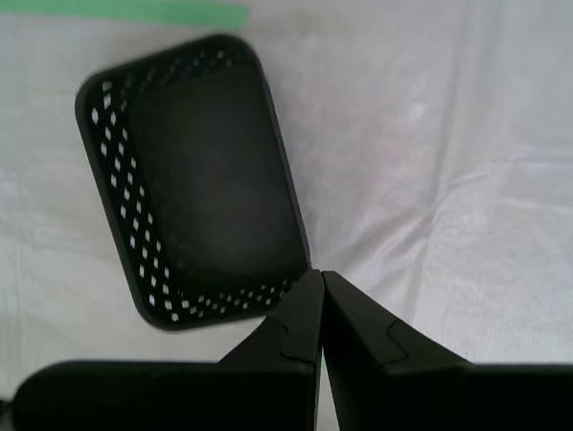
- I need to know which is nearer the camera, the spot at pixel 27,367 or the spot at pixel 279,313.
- The spot at pixel 279,313 is nearer the lens.
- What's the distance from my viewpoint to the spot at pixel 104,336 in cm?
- The camera is 36.0 centimeters from the spot at pixel 104,336.
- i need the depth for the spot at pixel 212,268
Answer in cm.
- The depth is 32.7 centimeters.
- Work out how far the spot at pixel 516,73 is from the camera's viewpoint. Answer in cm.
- About 26.6 centimeters from the camera.
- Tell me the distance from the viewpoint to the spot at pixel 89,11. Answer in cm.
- I'd estimate 30.2 centimeters.
